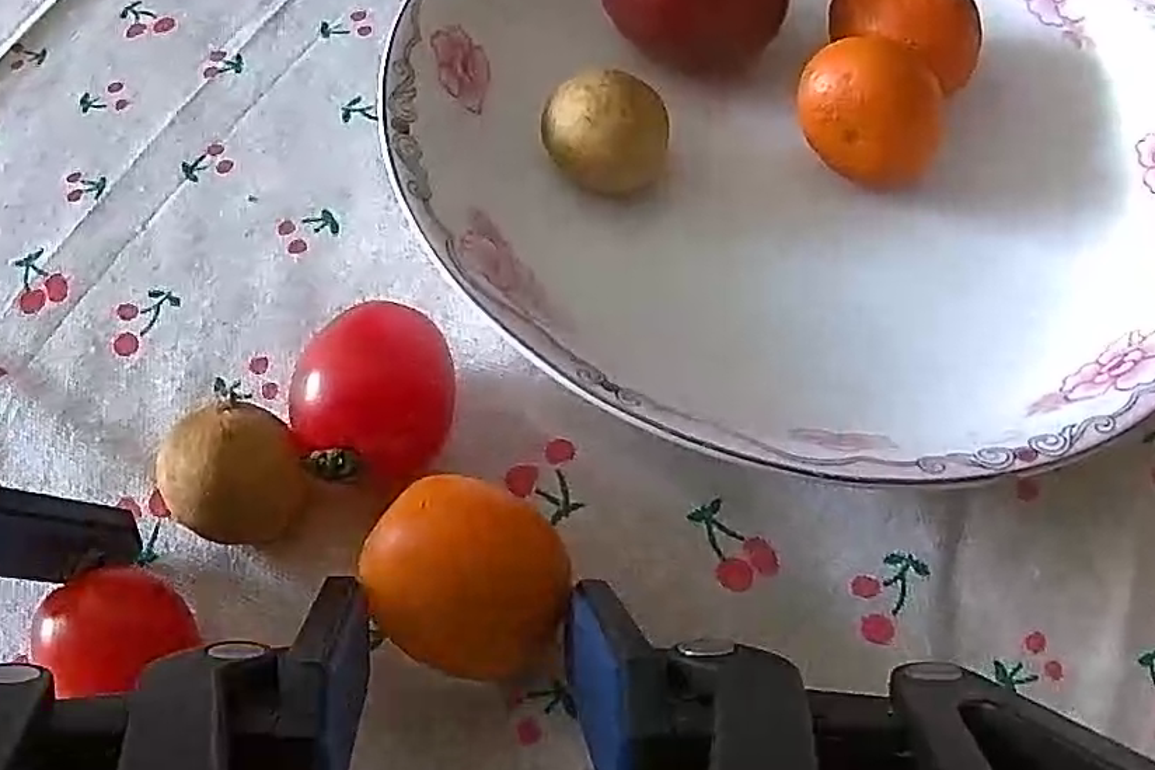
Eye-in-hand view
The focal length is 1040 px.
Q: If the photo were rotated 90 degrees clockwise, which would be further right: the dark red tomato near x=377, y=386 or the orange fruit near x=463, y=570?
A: the dark red tomato
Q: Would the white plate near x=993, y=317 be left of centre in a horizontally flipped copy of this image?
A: yes
